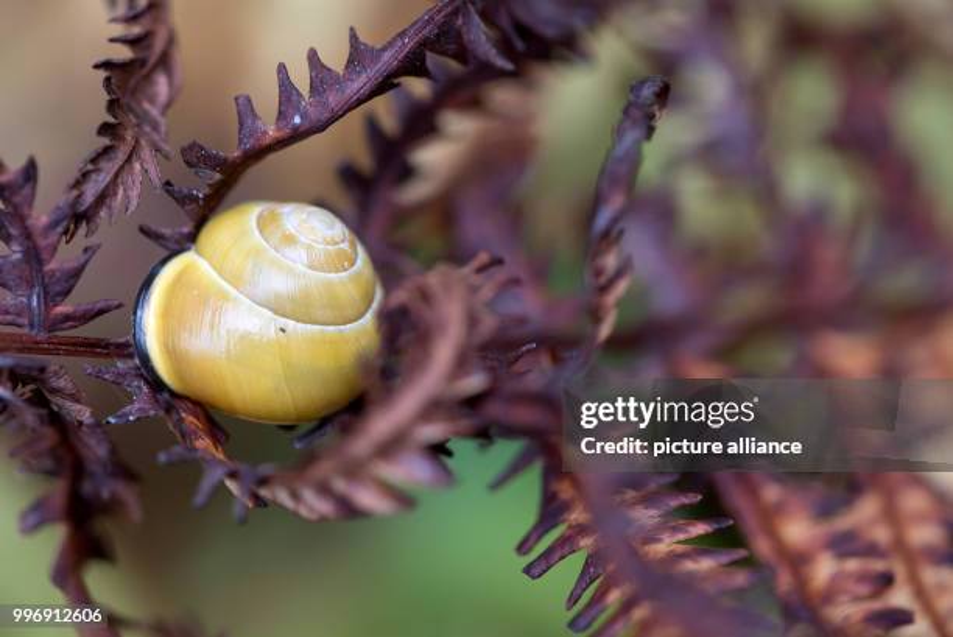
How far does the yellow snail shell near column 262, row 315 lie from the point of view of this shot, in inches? It's roughly 4.6 in from the lens.
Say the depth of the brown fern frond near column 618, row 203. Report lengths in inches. Maybe 4.5 in.
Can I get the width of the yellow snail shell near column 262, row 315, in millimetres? 21 mm wide.
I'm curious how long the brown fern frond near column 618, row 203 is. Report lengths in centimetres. Roughly 2.2 cm at its longest.
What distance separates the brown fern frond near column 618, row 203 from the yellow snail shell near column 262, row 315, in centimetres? Best guess: 3.1 cm.
